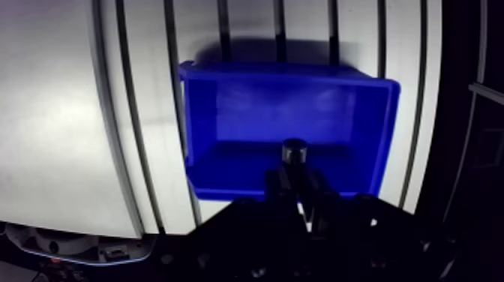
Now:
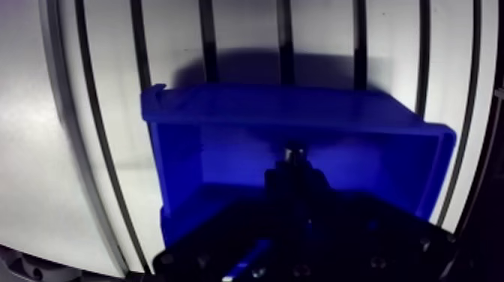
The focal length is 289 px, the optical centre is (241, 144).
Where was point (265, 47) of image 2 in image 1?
[264, 36]
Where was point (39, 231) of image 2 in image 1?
[60, 201]
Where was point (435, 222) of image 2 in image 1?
[403, 174]
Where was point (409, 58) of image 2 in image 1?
[370, 42]
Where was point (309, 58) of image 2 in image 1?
[297, 43]
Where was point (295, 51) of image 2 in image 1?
[287, 38]
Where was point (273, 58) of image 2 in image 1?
[270, 44]
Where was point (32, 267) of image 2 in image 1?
[48, 241]
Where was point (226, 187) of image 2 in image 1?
[235, 143]
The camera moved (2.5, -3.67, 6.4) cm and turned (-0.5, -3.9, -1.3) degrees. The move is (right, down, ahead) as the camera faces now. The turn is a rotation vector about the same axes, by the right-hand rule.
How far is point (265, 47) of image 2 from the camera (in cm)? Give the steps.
In image 1: (264, 36)
Lens distortion: too large to triangulate
Depth by eye ≈ 17.9 cm
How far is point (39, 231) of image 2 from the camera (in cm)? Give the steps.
In image 1: (60, 201)
Lens distortion: too large to triangulate
Depth by eye ≈ 26.9 cm
